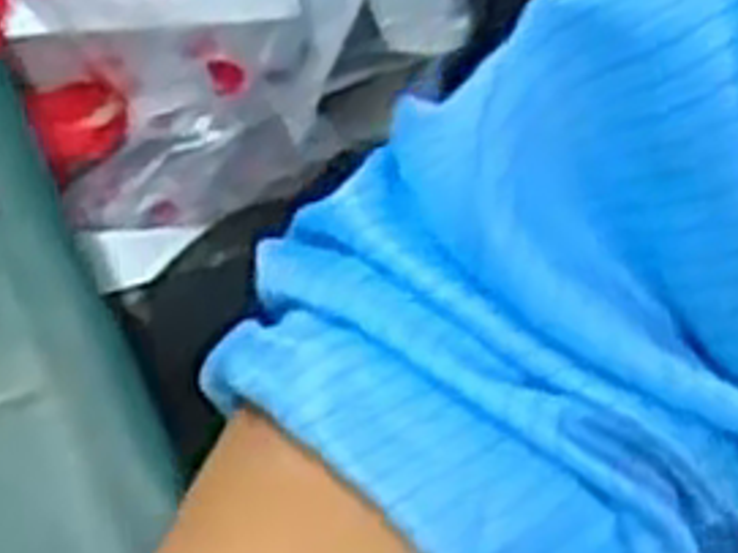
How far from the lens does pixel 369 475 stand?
0.358m

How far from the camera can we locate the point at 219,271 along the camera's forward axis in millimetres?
700

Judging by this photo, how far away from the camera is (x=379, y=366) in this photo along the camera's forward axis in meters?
0.370

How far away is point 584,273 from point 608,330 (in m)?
0.012

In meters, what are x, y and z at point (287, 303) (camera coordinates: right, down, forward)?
(-0.017, 0.005, 0.398)

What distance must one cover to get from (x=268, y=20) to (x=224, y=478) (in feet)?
1.519

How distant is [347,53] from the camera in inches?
31.10

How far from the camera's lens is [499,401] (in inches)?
14.32

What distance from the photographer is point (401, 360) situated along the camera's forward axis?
1.215 feet

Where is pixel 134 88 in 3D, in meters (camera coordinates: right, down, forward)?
(-0.100, -0.080, 0.825)

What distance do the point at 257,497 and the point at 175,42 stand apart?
18.62 inches

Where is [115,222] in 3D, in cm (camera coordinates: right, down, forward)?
(-9.9, -2.1, 76.3)

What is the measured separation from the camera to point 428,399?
365 millimetres

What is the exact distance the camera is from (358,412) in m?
0.365

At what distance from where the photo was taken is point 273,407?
37.1cm
